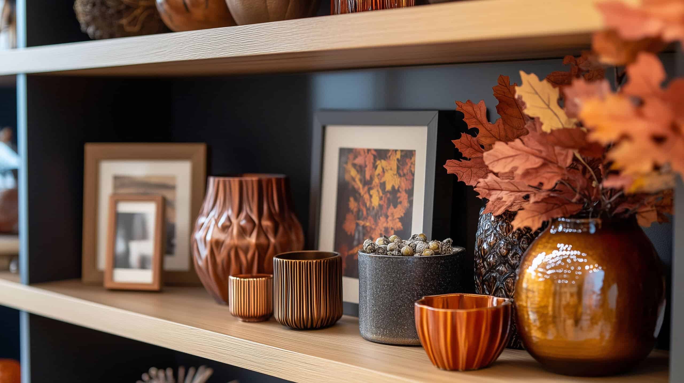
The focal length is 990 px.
Jaw opening for the dark speckled ceramic pot in meters?
0.11 meters
How far does the camera sit from the matted photograph in frame at pixel [378, 182] in meters?
1.37 meters
Planning a pinch grasp on the matted photograph in frame at pixel [378, 182]: how wide is it in meters?
0.22 meters
What's the distance from my viewpoint to the orange ribbed bowl at pixel [463, 329] in meters?
1.07 meters
Please identify which of the autumn leaves photograph at pixel [371, 199] and the dark speckled ceramic pot is nearest the camera.
the dark speckled ceramic pot
Looking at the autumn leaves photograph at pixel [371, 199], how wide is it in meters?
0.11 meters
Along whichever side is longest, how long is the autumn leaves photograph at pixel [371, 199] in meters?
0.19 meters
What's the actual width across the orange ribbed bowl at pixel [463, 329] in meters?
0.10 meters
